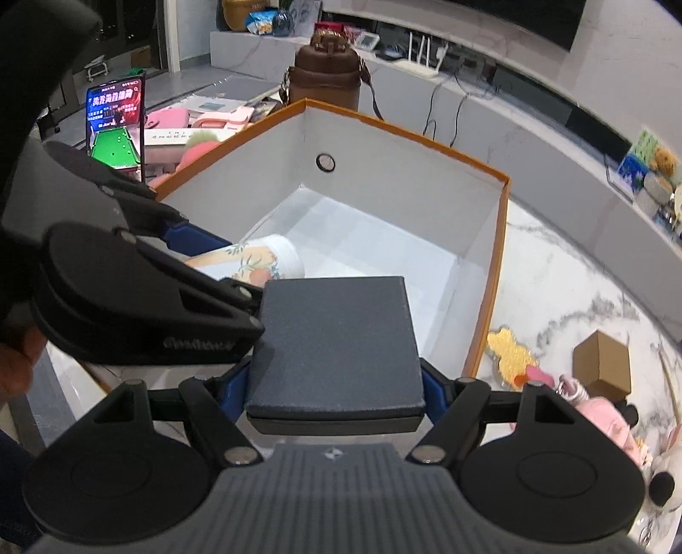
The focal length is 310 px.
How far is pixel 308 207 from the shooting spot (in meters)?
0.348

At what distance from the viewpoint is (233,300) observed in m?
0.124

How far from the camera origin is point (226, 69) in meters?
1.829

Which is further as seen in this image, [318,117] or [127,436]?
[318,117]

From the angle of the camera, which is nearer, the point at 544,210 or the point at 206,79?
the point at 544,210

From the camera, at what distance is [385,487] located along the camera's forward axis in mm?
47

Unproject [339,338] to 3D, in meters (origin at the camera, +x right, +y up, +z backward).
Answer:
(0.002, -0.020, -0.122)

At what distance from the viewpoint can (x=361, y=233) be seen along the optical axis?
332mm

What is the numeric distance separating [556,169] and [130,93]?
1.327 meters

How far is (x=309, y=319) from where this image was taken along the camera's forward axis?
0.127 metres

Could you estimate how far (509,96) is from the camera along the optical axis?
3.695 feet

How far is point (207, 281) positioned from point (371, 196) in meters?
0.247

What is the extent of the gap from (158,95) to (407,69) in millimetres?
1536

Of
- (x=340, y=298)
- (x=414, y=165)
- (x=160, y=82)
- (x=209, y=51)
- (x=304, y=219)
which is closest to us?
(x=340, y=298)

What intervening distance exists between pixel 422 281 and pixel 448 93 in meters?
1.177

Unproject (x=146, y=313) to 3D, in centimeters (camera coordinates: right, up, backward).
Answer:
(-4.8, -0.7, -7.1)

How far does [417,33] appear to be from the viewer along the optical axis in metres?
1.160

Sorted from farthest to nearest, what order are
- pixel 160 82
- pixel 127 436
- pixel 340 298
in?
pixel 160 82, pixel 340 298, pixel 127 436

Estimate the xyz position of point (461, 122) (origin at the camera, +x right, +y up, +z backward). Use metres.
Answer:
(0.526, 0.686, -1.132)

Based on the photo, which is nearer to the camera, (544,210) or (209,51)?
(544,210)

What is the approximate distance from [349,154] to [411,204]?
8.1 cm

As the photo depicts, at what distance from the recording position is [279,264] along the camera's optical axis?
0.645 feet

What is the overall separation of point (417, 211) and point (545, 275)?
0.192 m
